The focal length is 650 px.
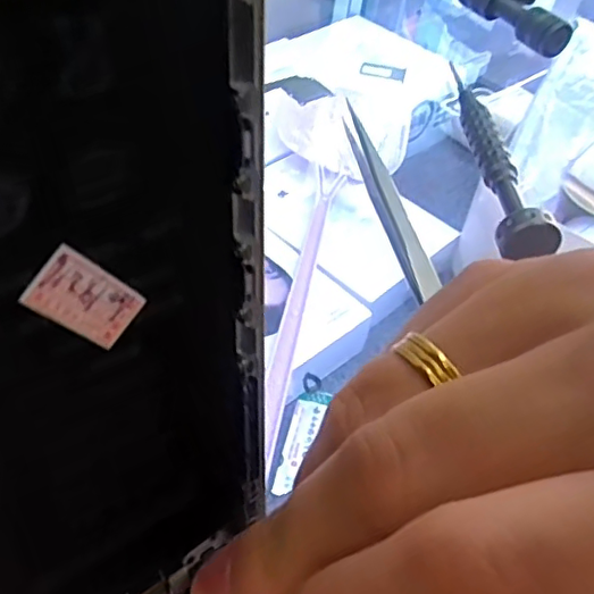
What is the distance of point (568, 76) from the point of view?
0.56 m

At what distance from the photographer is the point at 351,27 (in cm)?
79.7

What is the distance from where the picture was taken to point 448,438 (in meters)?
0.09

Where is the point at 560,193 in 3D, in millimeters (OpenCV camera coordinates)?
(218, -86, 550)

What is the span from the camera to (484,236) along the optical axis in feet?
1.85

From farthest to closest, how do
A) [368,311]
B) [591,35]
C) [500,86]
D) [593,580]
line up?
[500,86]
[591,35]
[368,311]
[593,580]

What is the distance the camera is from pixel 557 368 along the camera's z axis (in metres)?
0.09

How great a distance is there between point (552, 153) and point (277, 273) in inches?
9.82

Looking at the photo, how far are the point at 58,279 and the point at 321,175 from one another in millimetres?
547

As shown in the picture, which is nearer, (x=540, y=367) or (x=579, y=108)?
(x=540, y=367)

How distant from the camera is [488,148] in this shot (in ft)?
0.78

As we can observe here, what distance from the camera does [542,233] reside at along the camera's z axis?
0.669ft

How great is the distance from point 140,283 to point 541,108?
1.722 feet

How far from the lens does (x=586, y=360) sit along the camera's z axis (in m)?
0.09

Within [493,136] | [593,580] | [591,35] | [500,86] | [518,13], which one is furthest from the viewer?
[500,86]

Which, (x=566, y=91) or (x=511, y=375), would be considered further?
(x=566, y=91)

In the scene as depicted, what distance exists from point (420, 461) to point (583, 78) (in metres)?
0.56

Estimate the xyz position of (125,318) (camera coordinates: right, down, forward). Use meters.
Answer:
(-0.022, 0.003, 0.083)

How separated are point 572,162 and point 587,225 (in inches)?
2.45

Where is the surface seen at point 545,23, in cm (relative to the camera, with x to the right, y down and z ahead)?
(11.7, -12.9, 31.0)

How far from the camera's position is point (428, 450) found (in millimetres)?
86

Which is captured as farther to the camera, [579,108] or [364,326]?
[579,108]
